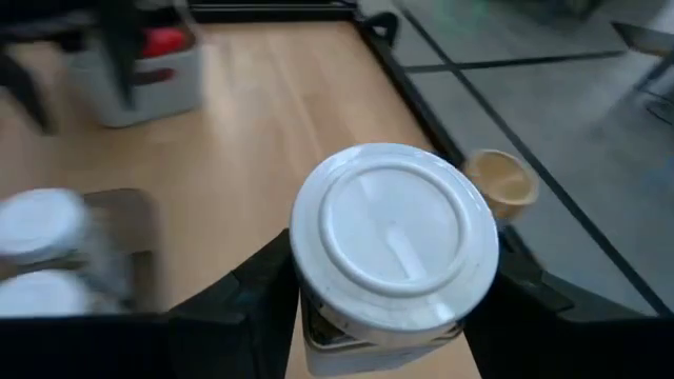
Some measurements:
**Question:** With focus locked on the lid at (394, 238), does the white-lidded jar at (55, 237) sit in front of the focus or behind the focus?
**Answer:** Behind the focus.

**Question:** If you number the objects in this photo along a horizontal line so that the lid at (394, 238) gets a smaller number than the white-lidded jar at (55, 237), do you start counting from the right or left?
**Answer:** Right.

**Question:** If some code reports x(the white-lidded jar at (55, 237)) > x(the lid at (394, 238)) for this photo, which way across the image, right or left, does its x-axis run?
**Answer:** Left.

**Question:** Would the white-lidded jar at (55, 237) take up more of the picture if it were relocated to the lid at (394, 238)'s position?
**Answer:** Yes.

